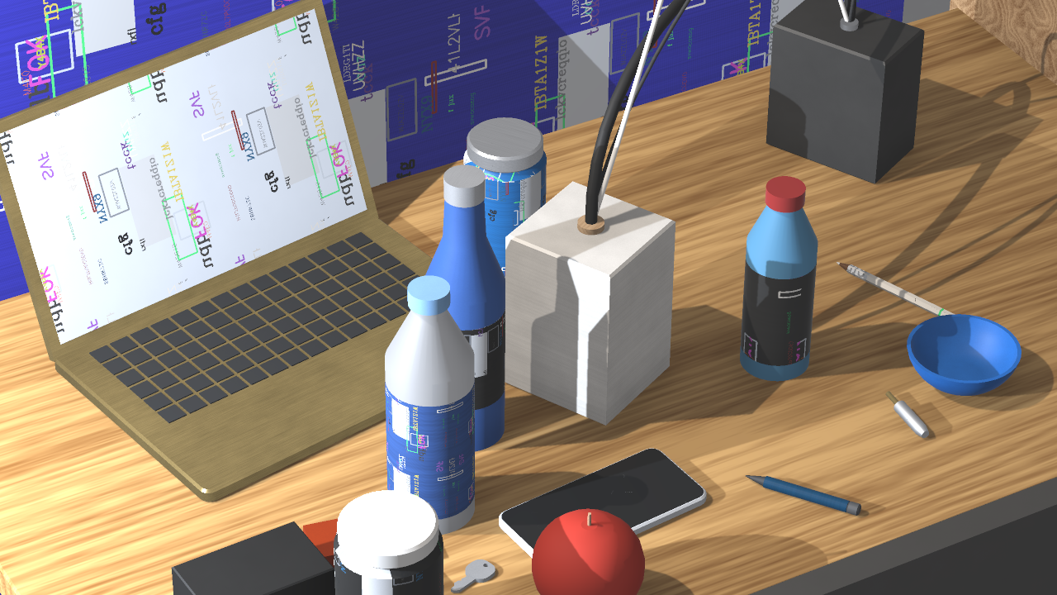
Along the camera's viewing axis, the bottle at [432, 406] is 232 cm out.
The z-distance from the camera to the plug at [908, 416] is 249 cm.
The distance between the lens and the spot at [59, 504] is 241 cm.
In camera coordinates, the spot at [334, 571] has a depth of 224 cm.
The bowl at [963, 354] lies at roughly 256 cm from the camera.
